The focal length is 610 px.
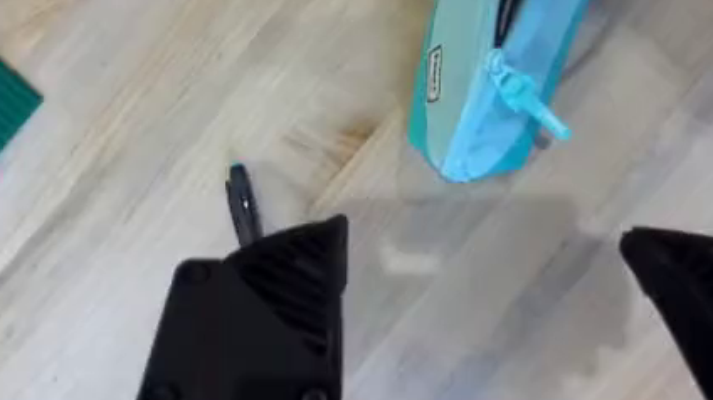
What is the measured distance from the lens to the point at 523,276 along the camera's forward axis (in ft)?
1.27

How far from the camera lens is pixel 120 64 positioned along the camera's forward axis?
0.43 meters

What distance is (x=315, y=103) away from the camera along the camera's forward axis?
410 millimetres

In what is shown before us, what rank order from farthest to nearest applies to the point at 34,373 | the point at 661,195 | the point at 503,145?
the point at 34,373 > the point at 661,195 > the point at 503,145

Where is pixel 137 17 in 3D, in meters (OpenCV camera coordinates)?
(-0.155, -0.129, 0.429)

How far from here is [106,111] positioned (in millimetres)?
425

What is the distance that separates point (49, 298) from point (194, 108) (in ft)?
0.54

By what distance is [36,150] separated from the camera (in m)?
0.43

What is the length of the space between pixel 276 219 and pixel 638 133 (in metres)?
0.24

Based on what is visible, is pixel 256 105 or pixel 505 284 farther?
pixel 256 105

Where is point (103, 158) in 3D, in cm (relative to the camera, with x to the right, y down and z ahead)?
(-17.5, -2.9, 42.2)

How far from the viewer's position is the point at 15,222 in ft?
1.39

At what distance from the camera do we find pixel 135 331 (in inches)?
16.09

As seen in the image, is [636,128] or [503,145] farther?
[636,128]

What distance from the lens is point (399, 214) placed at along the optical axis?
1.307 ft

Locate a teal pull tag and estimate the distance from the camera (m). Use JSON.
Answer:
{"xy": [530, 103], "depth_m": 0.315}

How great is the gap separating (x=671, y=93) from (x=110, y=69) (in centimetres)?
37.4
